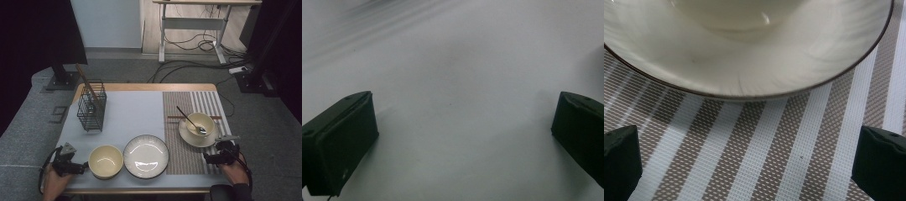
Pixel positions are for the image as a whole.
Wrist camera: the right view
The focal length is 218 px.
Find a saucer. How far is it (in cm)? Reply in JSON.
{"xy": [734, 75], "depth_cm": 12.4}
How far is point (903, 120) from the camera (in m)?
0.13
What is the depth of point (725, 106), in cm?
12.7
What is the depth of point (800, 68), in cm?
12.6
